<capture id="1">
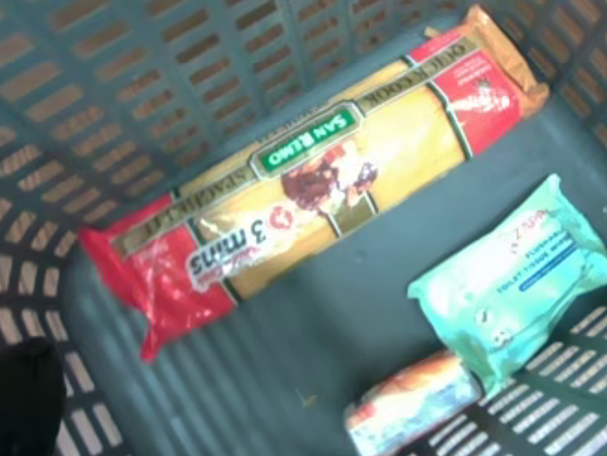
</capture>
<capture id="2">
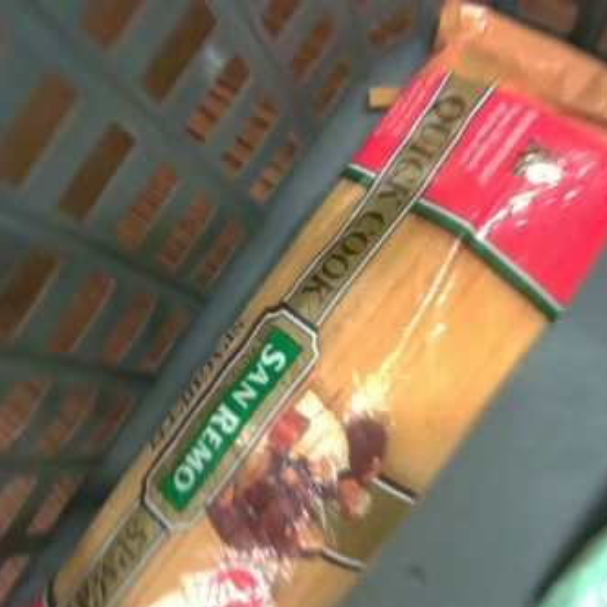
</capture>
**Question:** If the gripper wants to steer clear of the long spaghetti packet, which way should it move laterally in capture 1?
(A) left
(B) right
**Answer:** B

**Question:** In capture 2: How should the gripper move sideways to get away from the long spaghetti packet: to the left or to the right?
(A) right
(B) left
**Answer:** B

